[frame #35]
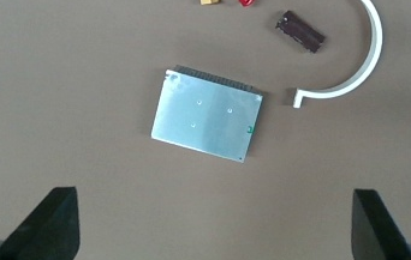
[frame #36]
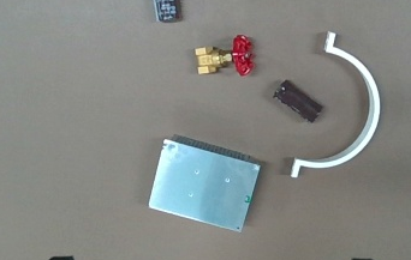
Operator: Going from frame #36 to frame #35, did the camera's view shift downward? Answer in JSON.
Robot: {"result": "yes"}
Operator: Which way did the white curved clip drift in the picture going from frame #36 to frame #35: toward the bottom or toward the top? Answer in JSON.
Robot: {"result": "toward the top"}
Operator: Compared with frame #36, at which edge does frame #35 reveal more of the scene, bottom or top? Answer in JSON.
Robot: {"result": "bottom"}
